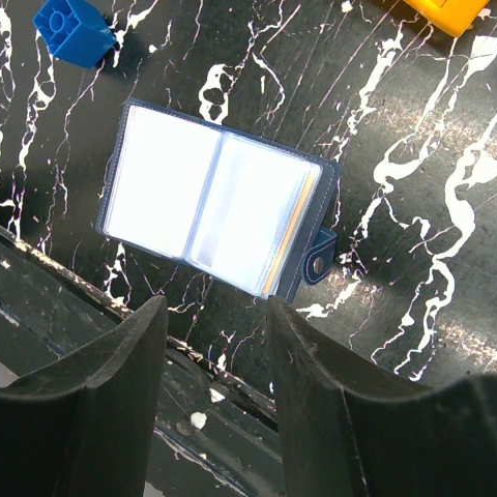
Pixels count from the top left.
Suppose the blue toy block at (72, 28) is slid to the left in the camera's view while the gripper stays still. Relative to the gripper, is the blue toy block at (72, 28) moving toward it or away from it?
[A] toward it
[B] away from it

B

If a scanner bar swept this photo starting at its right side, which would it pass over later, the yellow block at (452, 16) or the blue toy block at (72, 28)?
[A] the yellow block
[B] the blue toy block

B

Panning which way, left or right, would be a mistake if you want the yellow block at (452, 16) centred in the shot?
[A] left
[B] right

A

